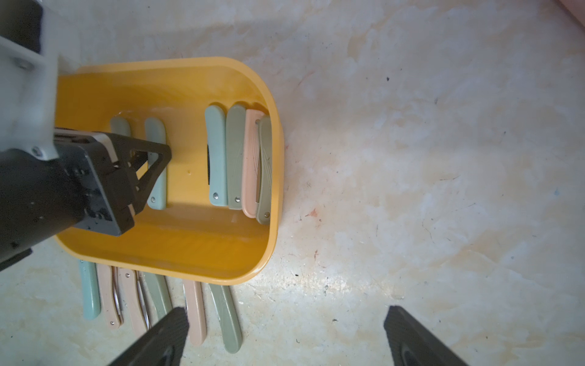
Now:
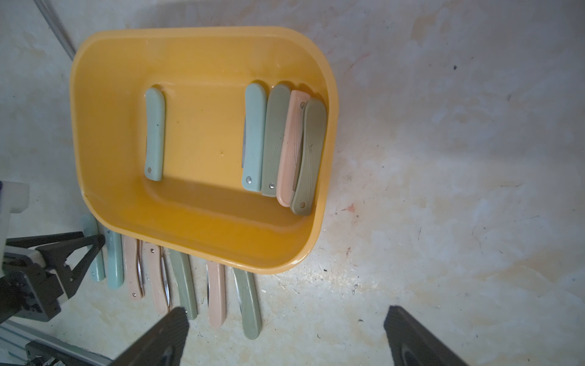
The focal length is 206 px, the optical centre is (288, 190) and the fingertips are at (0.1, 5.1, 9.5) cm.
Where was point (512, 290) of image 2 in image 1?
[463, 273]
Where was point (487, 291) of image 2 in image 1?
[443, 277]
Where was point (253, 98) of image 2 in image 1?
[212, 118]
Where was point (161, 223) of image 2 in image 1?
[134, 247]
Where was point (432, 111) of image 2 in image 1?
[373, 118]
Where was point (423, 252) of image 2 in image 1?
[383, 247]
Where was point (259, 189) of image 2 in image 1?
[226, 204]
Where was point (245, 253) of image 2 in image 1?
[217, 267]
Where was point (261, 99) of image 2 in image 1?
[220, 119]
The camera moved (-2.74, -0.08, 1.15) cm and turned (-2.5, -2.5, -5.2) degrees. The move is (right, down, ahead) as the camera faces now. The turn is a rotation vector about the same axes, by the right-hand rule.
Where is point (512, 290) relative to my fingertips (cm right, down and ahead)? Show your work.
Match in image 1: (463, 273)
Lens distortion: small
With the camera's turn undone = (463, 273) rotated by (2.5, 2.5, 5.2) degrees = (467, 282)
Shift in x = 467 - 512 = -45 px
Pixels from centre = 467 - 288 = 179 px
Depth = (focal length * move right - pixels from centre * move ahead) / shift = (206 * (-2.74) - 179 * 1.15) / (-45) = (-564.44 - 205.85) / (-45) = -770.29 / (-45) = 17.1 cm
Right of the camera: about 18.7 cm
Down from the camera: about 7.7 cm
Offset = (right, down, depth) - fingertips = (18.7, 7.7, 17.1) - (0.1, 5.1, 9.5) = (18.6, 2.6, 7.6) cm
Is that point where the fingertips would close? no
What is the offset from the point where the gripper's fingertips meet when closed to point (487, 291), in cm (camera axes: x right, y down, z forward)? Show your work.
Match in image 1: (443, 277)
Lens distortion: small
With the camera's turn undone = (443, 277) rotated by (2.5, 2.5, 5.2) degrees = (446, 283)
Shift in x = 446 - 487 = -41 px
Pixels from centre = 446 - 288 = 158 px
Depth = (focal length * move right - pixels from centre * move ahead) / shift = (206 * (-2.74) - 158 * 1.15) / (-41) = (-564.44 - 181.7) / (-41) = -746.14 / (-41) = 18.2 cm
Right of the camera: about 17.8 cm
Down from the camera: about 8.3 cm
Offset = (right, down, depth) - fingertips = (17.8, 8.3, 18.2) - (0.1, 5.1, 9.5) = (17.7, 3.2, 8.7) cm
Is that point where the fingertips would close? no
